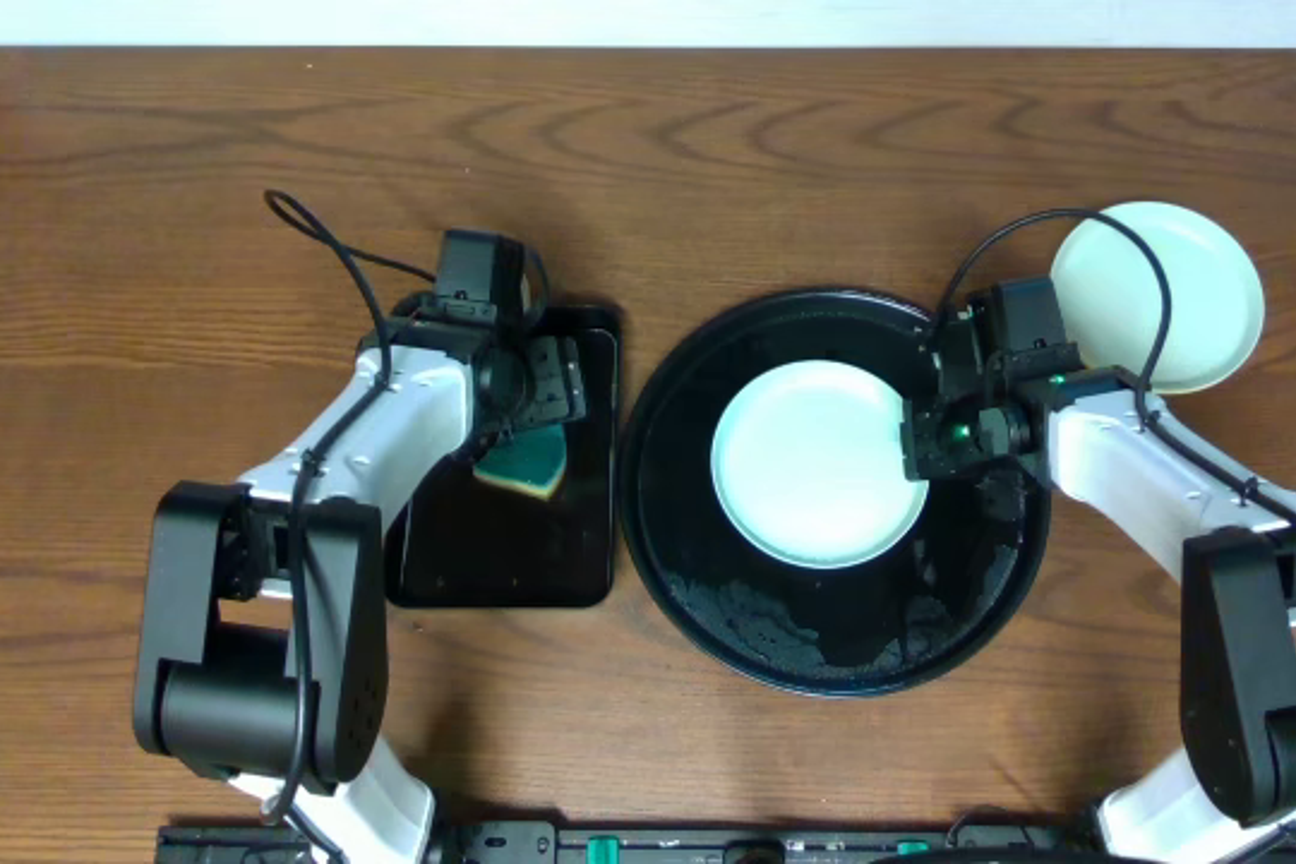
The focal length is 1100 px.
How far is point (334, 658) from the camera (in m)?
0.46
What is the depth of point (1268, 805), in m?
0.46
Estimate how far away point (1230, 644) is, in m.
0.46
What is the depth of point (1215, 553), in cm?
47.0
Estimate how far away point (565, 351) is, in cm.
86.4
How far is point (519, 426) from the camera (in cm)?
84.0
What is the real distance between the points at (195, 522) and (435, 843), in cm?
32.8
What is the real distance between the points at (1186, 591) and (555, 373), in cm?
48.8
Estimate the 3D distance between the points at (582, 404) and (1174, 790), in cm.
48.4
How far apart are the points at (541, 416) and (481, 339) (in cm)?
17.7
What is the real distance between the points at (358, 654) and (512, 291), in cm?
33.6
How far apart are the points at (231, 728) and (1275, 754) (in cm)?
44.2
